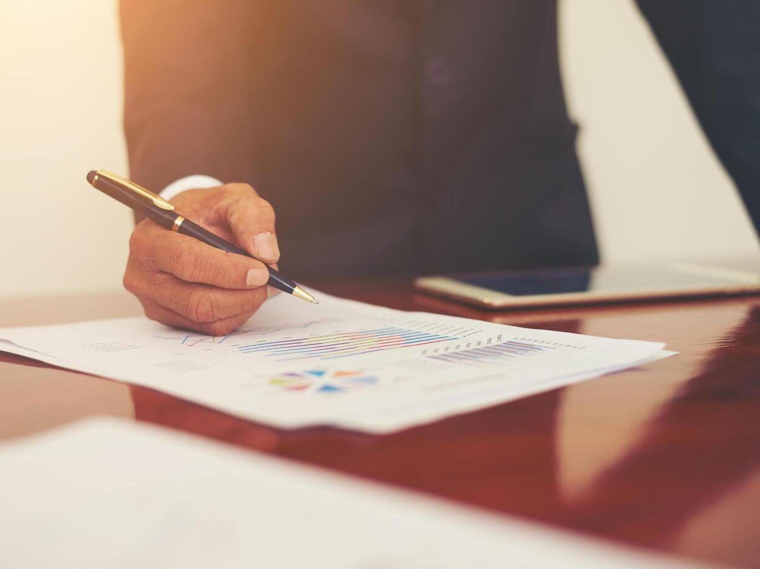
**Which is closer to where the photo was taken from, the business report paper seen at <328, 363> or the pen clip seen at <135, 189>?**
the business report paper

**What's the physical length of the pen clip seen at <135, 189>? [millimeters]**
about 44 mm

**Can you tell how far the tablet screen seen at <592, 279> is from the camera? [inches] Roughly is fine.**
about 24 in

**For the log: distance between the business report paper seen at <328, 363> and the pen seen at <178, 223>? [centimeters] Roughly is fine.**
about 13 cm

